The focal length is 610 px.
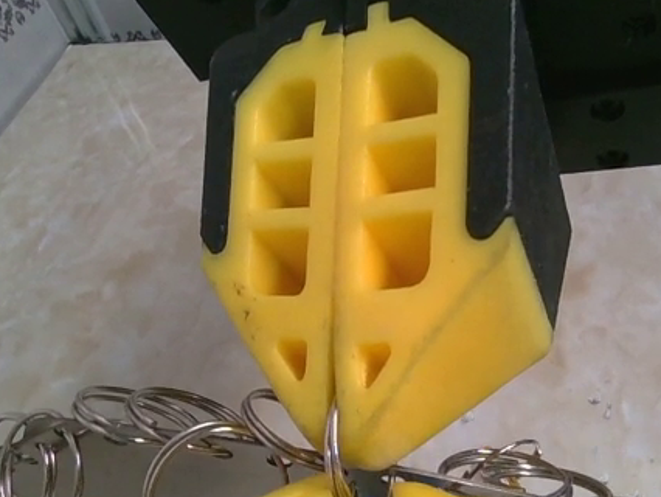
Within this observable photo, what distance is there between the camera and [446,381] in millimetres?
84

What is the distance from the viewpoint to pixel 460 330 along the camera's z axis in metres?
0.079

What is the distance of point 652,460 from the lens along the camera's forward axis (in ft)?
0.997

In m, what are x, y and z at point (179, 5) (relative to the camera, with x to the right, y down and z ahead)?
(-0.029, -0.047, 0.124)

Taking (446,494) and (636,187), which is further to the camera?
(636,187)

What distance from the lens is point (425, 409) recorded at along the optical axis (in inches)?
3.38

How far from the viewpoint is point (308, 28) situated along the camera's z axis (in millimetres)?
99

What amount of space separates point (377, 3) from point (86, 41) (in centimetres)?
82.2

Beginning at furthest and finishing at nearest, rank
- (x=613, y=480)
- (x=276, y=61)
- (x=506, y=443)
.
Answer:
(x=506, y=443), (x=613, y=480), (x=276, y=61)

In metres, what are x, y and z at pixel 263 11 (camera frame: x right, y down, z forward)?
(-0.012, -0.041, 0.110)

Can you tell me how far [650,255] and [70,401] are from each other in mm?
395

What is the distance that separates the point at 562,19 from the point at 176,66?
2.045 feet

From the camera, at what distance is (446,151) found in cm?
8.1

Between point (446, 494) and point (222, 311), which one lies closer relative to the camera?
point (446, 494)

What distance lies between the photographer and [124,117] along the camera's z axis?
2.061 ft

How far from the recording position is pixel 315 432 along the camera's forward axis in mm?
84

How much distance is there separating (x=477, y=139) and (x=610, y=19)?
5.0cm
